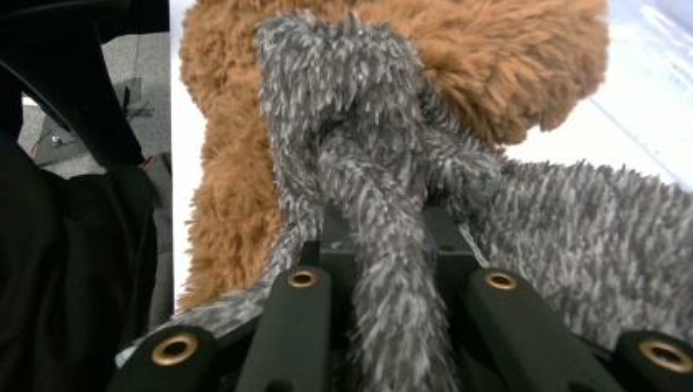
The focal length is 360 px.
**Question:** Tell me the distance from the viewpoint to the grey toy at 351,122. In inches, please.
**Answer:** I'd say 3.8 inches.

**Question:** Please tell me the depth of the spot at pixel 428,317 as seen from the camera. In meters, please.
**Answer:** The depth is 0.069 meters.

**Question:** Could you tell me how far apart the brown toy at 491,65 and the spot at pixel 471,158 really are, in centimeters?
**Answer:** They're about 3.8 centimeters apart.

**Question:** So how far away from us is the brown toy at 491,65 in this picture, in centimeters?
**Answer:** It's 11.6 centimeters away.

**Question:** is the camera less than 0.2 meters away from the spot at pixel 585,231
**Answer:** yes

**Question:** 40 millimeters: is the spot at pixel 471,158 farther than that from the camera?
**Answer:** yes

